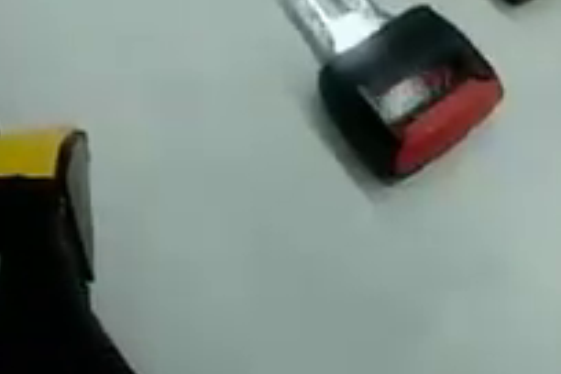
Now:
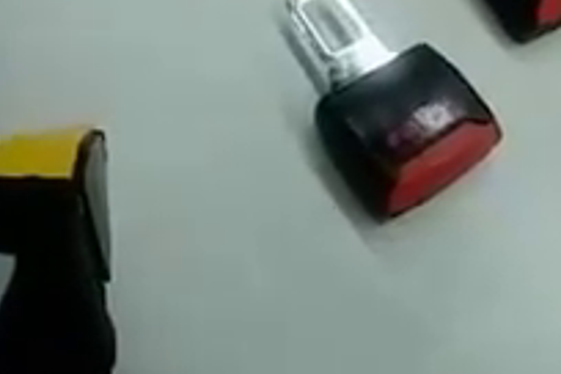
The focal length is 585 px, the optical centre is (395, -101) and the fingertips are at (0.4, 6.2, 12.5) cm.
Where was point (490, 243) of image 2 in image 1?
[495, 203]
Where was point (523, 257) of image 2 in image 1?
[529, 216]
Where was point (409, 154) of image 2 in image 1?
[414, 114]
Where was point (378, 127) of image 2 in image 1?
[382, 90]
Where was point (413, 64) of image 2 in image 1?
[414, 26]
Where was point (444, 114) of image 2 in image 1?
[447, 73]
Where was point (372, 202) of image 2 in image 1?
[379, 165]
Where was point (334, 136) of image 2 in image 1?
[338, 102]
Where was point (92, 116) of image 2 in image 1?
[82, 109]
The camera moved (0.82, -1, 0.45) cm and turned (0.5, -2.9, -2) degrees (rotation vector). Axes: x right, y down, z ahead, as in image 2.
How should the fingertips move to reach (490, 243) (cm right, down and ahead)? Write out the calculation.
Match in image 1: (495, 203)
Lens distortion: too large to triangulate
Depth ≈ 17.8 cm
Right of the camera ≈ 3.3 cm
Down from the camera ≈ 12.1 cm
From the fingertips = (right, down, depth) − fingertips = (3.3, 12.1, 17.8) − (0.4, 6.2, 12.5) = (2.9, 5.9, 5.3) cm
If I closed now, would that point be between the fingertips? no
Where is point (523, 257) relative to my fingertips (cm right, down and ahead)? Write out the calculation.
Match in image 1: (529, 216)
Lens distortion: too large to triangulate
Depth ≈ 17.6 cm
Right of the camera ≈ 4.5 cm
Down from the camera ≈ 12.7 cm
From the fingertips = (right, down, depth) − fingertips = (4.5, 12.7, 17.6) − (0.4, 6.2, 12.5) = (4.1, 6.5, 5.1) cm
If I closed now, would that point be between the fingertips? no
